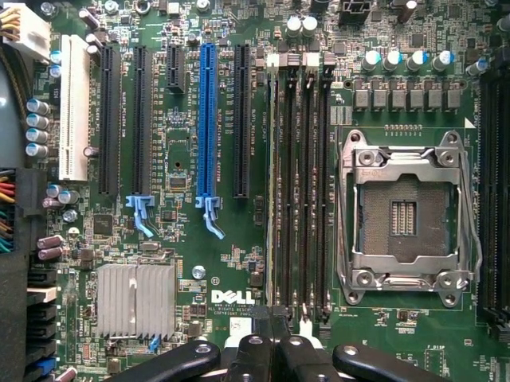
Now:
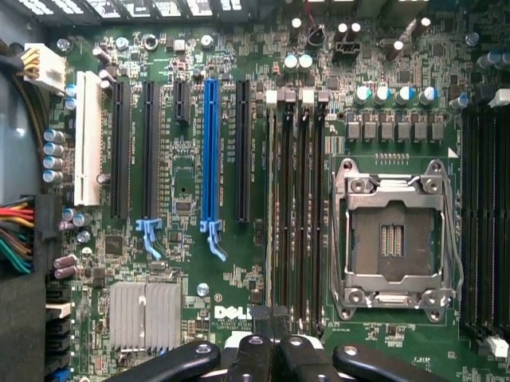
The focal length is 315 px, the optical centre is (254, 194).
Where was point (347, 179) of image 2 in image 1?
[354, 151]
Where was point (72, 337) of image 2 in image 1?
[57, 323]
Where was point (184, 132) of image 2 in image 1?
[178, 102]
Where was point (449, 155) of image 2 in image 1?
[466, 126]
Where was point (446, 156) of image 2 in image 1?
[462, 127]
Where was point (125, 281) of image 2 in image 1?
[115, 263]
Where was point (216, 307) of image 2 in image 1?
[213, 291]
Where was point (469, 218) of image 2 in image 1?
[488, 194]
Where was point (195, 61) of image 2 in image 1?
[190, 26]
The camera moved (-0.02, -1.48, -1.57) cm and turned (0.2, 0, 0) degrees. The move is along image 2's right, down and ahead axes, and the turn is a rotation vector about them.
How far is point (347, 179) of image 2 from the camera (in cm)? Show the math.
Match in image 1: (354, 151)
Lens distortion: small
Corrected for the turn = (354, 151) rotated by (-0.2, 0, 0) degrees = (354, 152)
Shift in y = 152 - 179 = -27 px
Pixels from centre = 152 - 194 = -42 px
Depth = (focal length * move down - pixels from centre * move ahead) / shift = (315 * (-1.48) - (-42) * (-1.57)) / (-27) = (-466.2 - 65.94) / (-27) = -532.14 / (-27) = 19.7 cm
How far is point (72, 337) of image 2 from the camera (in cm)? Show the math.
Match in image 1: (57, 323)
Lens distortion: small
Corrected for the turn = (57, 323) rotated by (-0.2, 0, 0) degrees = (57, 324)
Shift in x = 57 - 72 = -15 px
Pixels from centre = 57 - 254 = -197 px
Depth = (focal length * move right - pixels from centre * move ahead) / shift = (315 * (-0.02) - (-197) * (-1.57)) / (-15) = (-6.3 - 309.29) / (-15) = -315.59 / (-15) = 21.0 cm
